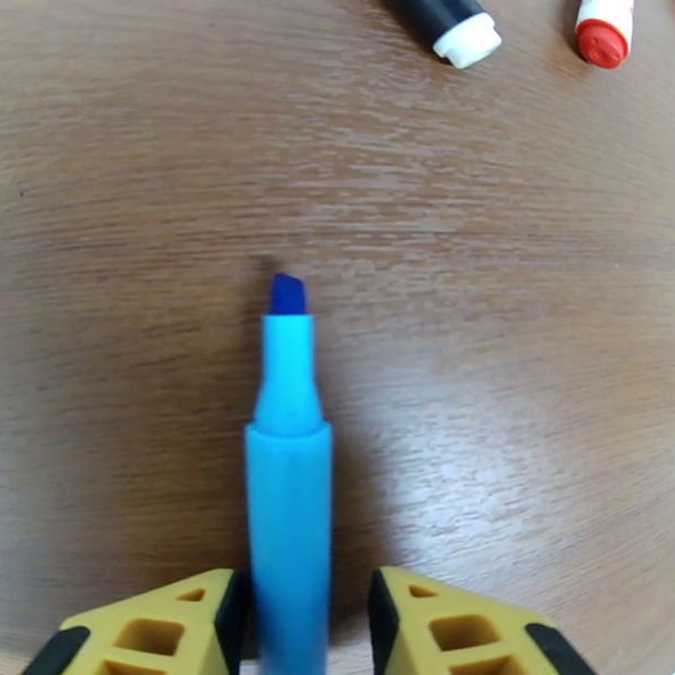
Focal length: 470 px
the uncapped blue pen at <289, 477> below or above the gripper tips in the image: above
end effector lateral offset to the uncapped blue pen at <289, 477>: left: 6 mm
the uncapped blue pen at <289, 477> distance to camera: 74 mm
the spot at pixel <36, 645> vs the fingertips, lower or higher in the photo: lower
